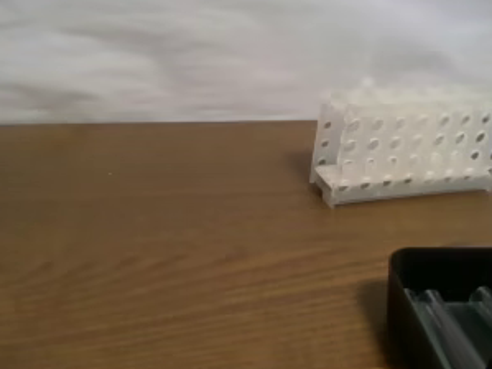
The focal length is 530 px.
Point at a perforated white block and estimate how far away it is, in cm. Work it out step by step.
Position in the image: (410, 142)
Edge pixels: (408, 89), (418, 194)
Size in pixels = sqrt((418 - 408)^2 + (194 - 89)^2) = 105 px
Actual size: about 9.8 cm
Distance from the camera = focal length * actual size / size in pixels = 530 * 9.8 / 105 = 49.5 cm
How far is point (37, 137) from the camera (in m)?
0.582
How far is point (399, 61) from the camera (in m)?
0.637
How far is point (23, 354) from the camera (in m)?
0.321
